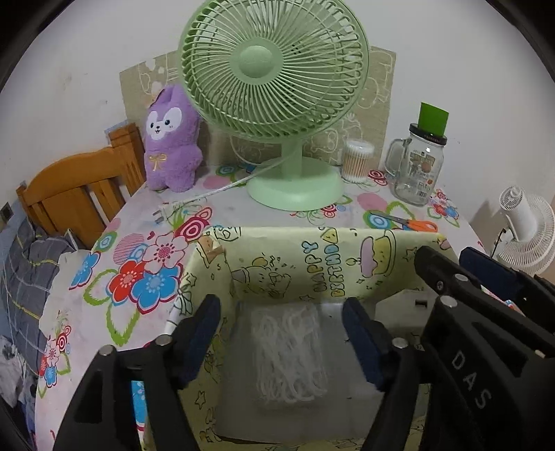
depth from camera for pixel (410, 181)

0.315 m

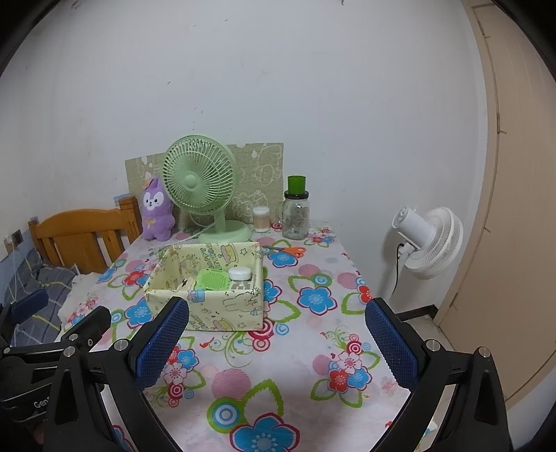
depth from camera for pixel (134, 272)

0.498 m

